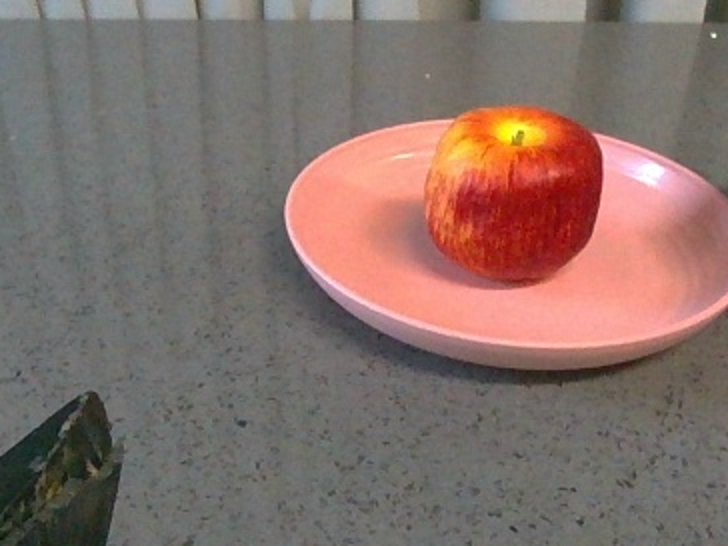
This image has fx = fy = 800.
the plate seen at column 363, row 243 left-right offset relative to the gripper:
left 0.3 inches
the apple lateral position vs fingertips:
right 1.9 inches
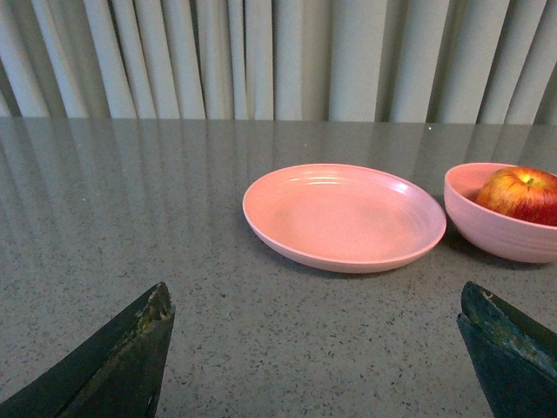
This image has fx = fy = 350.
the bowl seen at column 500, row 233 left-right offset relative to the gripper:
right 6.6 inches
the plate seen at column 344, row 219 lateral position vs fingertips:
right 2.4 inches
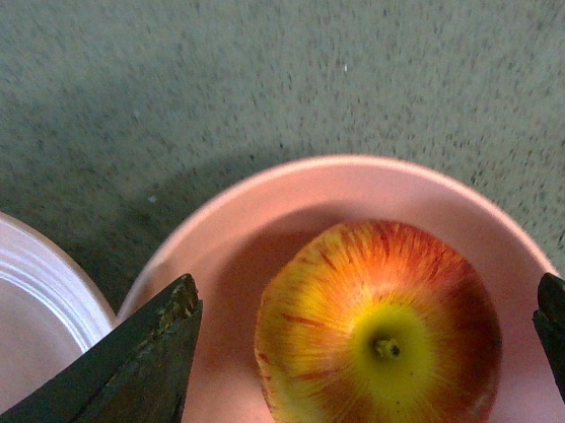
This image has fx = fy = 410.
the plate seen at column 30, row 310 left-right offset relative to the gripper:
left 4.4 inches
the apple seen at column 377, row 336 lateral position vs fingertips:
right 0.2 inches
